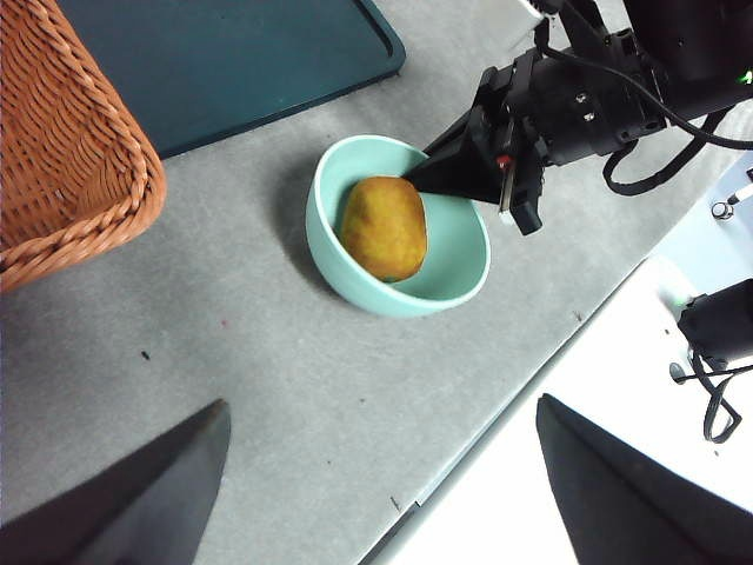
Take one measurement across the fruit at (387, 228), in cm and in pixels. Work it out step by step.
True size: about 5.3 cm
Endpoints: (340, 228), (426, 228)
Size in pixels = 426 - 340 = 86 px
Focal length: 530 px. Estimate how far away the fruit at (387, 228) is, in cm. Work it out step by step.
Depth = focal length * true size / size in pixels = 530 * 5.3 / 86 = 32.7 cm
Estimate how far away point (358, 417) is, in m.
0.31
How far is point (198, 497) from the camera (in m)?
0.10
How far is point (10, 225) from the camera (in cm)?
26.0
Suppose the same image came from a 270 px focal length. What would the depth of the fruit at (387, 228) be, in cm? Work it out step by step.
Depth = focal length * true size / size in pixels = 270 * 5.3 / 86 = 16.6 cm
